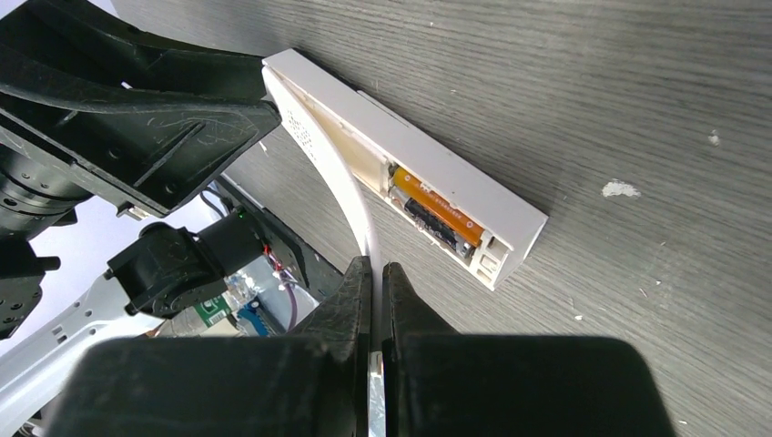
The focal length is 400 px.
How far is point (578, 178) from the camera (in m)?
0.121
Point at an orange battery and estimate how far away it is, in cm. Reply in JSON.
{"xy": [411, 186], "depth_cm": 14.9}
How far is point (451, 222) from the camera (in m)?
0.141
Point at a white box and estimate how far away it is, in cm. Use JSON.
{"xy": [379, 143], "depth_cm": 15.5}
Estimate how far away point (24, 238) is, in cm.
24.8
